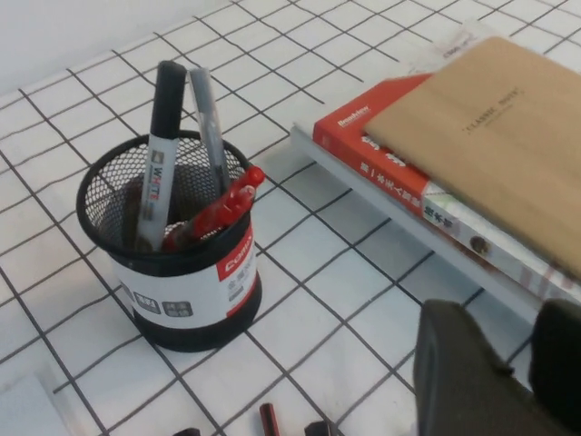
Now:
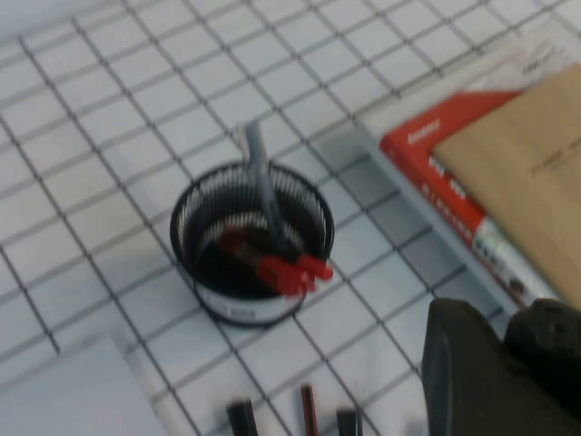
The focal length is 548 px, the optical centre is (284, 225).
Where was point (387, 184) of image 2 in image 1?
[334, 190]
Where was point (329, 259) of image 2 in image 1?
[281, 263]
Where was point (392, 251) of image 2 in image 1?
[347, 248]
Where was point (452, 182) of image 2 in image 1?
[389, 154]
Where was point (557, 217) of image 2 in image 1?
[504, 167]
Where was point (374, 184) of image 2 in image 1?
[321, 192]
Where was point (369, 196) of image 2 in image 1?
[316, 200]
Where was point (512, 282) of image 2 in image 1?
[473, 242]
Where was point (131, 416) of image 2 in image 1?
out of view
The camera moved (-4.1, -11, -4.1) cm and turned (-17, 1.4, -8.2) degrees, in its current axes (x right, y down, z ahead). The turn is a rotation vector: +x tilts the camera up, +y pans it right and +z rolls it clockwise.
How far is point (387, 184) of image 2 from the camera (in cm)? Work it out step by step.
Match in image 1: (334, 190)
Lens distortion: small
Without the rotation = (334, 190) rotated by (17, -1.4, 8.2) degrees = (340, 27)
Disparity in y = 27 - 184 = -157 px
Pixels from centre = 27 - 225 = -198 px
Depth = (focal length * move down - pixels from centre * move ahead) / disparity = (548 * (-11) - (-198) * (-4.1)) / (-157) = (-6028 - 811.8) / (-157) = -6839.8 / (-157) = 43.6 cm
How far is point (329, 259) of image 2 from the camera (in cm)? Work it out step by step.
Match in image 1: (281, 263)
Lens distortion: small
Without the rotation = (281, 263) rotated by (17, -1.4, 8.2) degrees = (274, 97)
Disparity in y = 97 - 259 = -162 px
Pixels from centre = 97 - 225 = -128 px
Depth = (focal length * move down - pixels from centre * move ahead) / disparity = (548 * (-11) - (-128) * (-4.1)) / (-162) = (-6028 - 524.8) / (-162) = -6552.8 / (-162) = 40.4 cm
